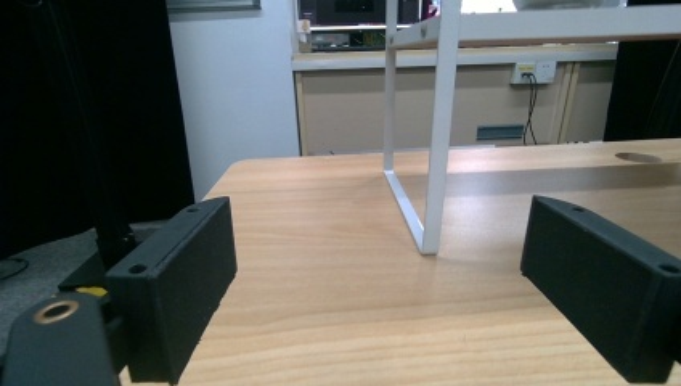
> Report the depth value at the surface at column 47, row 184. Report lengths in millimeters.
Depth: 1217 mm.
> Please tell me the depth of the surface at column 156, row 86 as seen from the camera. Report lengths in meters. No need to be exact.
About 1.23 m from the camera.
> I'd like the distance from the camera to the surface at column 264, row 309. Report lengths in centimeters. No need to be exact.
I'd say 19 cm.
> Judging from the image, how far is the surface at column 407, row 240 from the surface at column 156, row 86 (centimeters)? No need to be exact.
Best guess: 127 cm.
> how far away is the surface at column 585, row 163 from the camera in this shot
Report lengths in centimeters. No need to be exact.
Looks like 42 cm.
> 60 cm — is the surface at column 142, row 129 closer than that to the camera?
Nope
